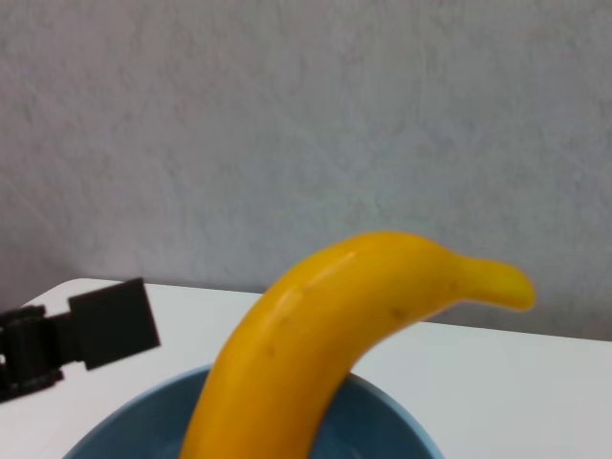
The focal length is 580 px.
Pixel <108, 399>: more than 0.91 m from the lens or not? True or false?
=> false
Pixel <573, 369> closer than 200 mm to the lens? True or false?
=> false
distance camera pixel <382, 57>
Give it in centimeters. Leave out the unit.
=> 52.3
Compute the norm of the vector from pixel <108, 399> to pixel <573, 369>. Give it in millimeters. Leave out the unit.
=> 403
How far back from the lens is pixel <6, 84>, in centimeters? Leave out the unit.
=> 80.2
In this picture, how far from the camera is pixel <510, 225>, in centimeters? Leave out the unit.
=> 52.0
